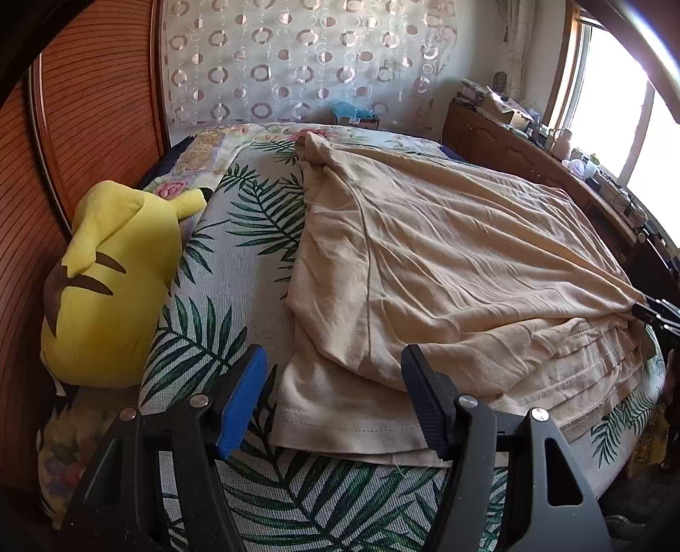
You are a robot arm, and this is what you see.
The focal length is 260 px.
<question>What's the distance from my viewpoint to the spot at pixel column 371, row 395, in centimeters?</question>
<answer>around 11.6 cm</answer>
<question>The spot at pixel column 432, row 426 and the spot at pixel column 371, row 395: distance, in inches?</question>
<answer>around 1.9 in</answer>
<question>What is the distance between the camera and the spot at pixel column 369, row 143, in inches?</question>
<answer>around 43.7 in</answer>
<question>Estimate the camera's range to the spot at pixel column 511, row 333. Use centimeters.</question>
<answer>around 13.1 cm</answer>
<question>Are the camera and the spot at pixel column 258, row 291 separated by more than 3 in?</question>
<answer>yes</answer>
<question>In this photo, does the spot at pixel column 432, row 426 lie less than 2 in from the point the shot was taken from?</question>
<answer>no</answer>
